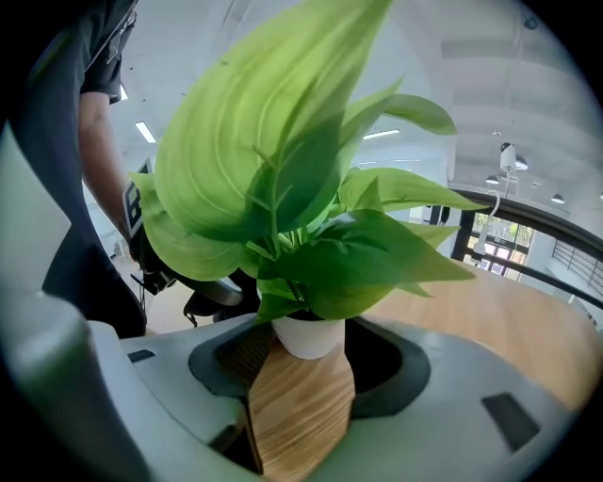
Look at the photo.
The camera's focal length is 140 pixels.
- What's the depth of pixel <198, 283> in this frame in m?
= 0.124
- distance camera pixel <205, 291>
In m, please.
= 0.126
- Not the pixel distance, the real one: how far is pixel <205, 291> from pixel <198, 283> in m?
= 0.011
